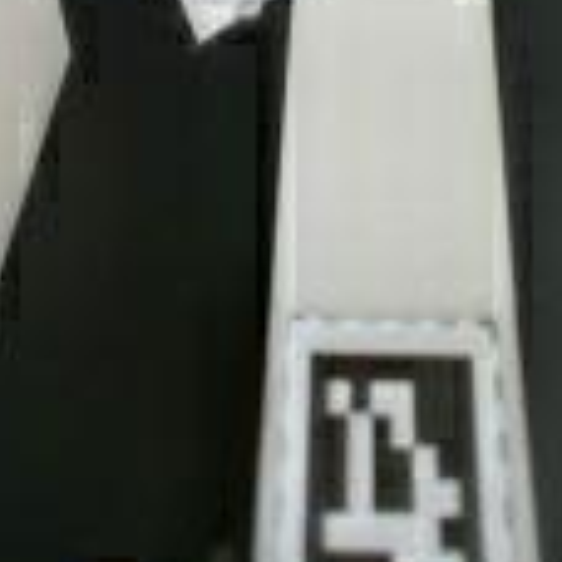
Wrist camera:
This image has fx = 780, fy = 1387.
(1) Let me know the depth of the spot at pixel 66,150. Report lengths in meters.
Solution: The spot at pixel 66,150 is at a depth of 0.152 meters.
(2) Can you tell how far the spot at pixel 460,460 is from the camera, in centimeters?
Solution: The camera is separated from the spot at pixel 460,460 by 8.5 centimeters.
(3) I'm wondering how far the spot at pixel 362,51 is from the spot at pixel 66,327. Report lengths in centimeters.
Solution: The 3D distance between the spot at pixel 66,327 and the spot at pixel 362,51 comes to 5.8 centimeters.
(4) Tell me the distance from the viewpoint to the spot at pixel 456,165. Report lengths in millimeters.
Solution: The depth of the spot at pixel 456,165 is 101 millimeters.
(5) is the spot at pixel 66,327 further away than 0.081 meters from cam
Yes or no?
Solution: yes
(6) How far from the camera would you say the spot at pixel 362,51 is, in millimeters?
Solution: Along the camera's viewing axis, the spot at pixel 362,51 is 111 millimeters out.
